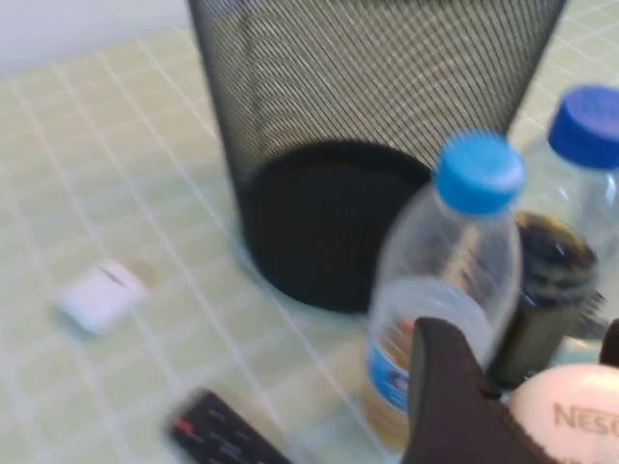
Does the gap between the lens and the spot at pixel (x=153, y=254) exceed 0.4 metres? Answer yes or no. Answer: Yes.
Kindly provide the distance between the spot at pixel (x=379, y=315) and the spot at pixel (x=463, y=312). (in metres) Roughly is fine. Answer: 0.05 metres.
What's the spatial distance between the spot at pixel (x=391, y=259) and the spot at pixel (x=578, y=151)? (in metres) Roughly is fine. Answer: 0.10 metres.
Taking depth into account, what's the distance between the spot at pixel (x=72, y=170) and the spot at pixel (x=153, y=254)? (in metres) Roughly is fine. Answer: 0.14 metres.
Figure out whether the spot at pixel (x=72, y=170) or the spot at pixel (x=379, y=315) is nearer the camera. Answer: The spot at pixel (x=379, y=315).
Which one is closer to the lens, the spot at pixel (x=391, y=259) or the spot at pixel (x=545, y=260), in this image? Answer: The spot at pixel (x=391, y=259).
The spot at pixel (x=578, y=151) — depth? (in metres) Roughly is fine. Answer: 0.27 metres.
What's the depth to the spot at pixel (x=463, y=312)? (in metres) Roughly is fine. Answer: 0.27 metres.
